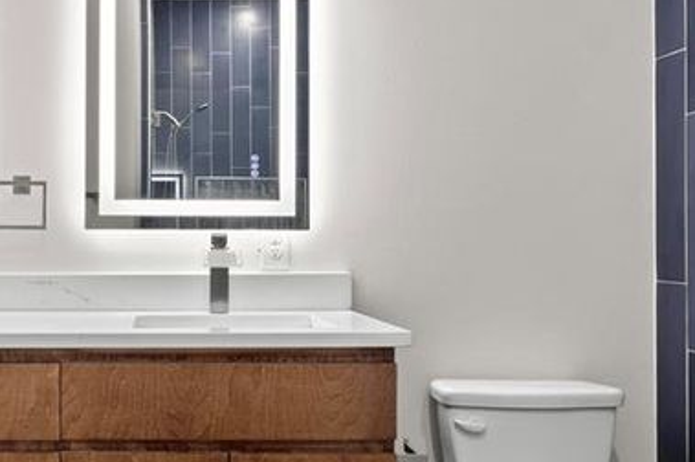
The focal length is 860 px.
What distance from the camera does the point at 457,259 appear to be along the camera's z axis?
7.45ft

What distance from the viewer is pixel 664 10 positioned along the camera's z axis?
2323 mm

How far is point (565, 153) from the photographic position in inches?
91.8

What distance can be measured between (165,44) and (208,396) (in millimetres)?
967

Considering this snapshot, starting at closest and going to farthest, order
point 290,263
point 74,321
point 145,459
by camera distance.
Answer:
point 145,459 < point 74,321 < point 290,263

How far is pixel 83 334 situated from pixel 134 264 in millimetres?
600

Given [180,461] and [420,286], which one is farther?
[420,286]

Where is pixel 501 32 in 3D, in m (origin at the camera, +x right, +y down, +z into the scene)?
(0.37, -0.50, 2.30)

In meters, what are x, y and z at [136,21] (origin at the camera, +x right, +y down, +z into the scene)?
(-0.53, -0.53, 2.10)

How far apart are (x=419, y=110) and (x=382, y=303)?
50 cm

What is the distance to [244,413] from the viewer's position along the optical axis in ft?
5.19

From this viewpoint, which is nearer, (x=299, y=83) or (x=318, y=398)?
(x=318, y=398)

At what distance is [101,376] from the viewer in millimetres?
1531

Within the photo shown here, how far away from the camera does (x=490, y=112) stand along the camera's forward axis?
7.52 feet

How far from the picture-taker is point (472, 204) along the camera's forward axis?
228 centimetres

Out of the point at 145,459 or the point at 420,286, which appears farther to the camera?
the point at 420,286

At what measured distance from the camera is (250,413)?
1585mm

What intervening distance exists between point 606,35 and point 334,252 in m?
0.87

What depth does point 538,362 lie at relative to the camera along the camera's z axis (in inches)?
90.7

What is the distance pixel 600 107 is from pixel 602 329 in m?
0.56

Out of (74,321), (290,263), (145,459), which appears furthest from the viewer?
(290,263)

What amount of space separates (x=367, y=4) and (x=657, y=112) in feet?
2.52

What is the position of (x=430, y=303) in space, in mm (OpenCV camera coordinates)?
(196, 184, 2257)
